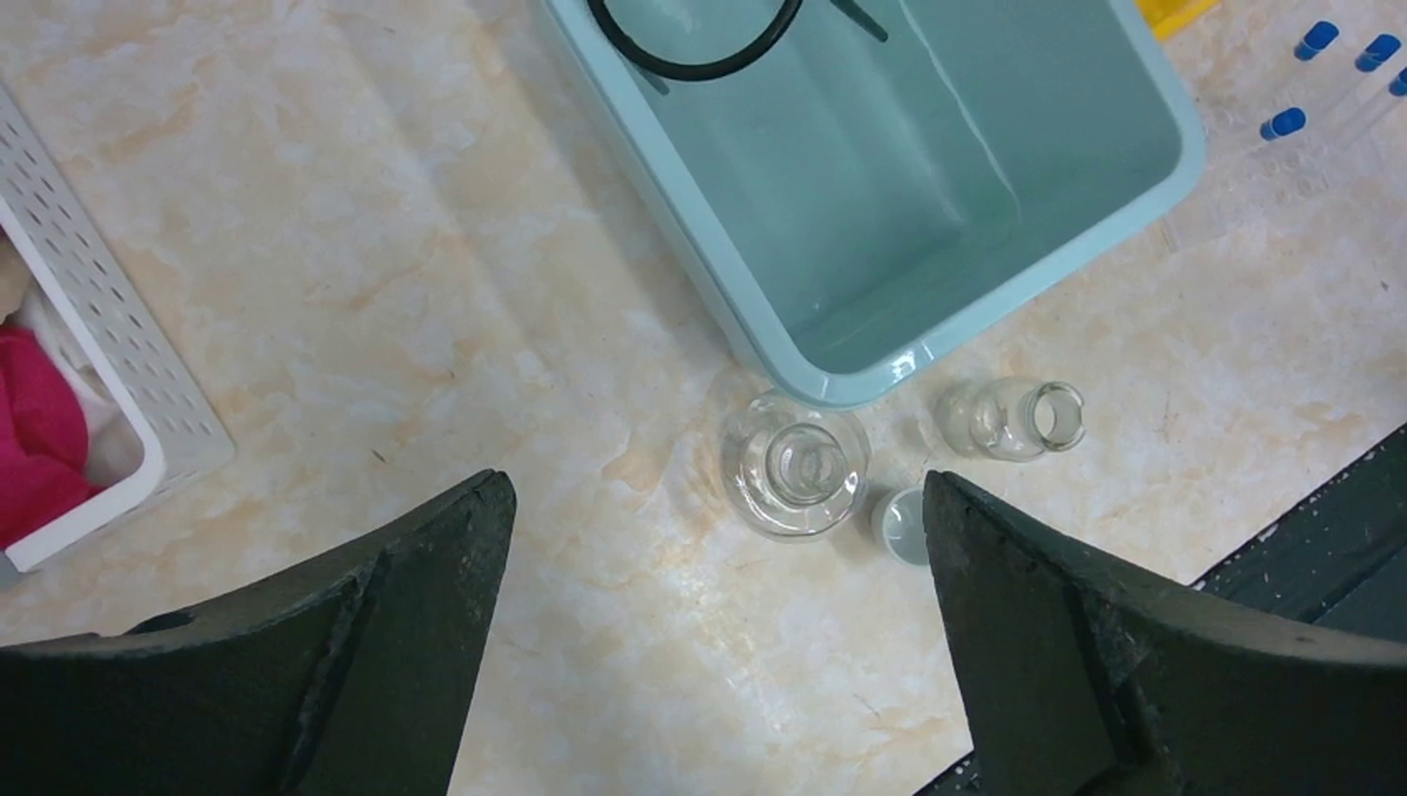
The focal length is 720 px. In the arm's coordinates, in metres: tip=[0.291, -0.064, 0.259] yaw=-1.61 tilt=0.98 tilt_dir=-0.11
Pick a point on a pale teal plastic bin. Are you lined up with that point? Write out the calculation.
Pale teal plastic bin: at (886, 183)
Spot straight below the gripper: (665, 482)
Gap right in the picture ≈ 0.128 m
Gap up in the picture ≈ 0.176 m
Picture right, in the arm's axes = (cos(yaw), sin(yaw)) = (cos(-1.61), sin(-1.61)) = (-0.039, -0.999)
Picture up, in the arm's axes = (-sin(yaw), cos(yaw)) = (0.999, -0.039)
Move = gap right × picture right + gap up × picture up = 0.128 × (-0.039, -0.999) + 0.176 × (0.999, -0.039) = (0.171, -0.135) m
New position = tip + move = (0.291, -0.064) + (0.171, -0.135) = (0.462, -0.199) m
Length of the move = √(0.171² + (-0.135)²) = 0.218 m
Lined up (within 0.02 m)? 0.218 ≥ 0.02, so no
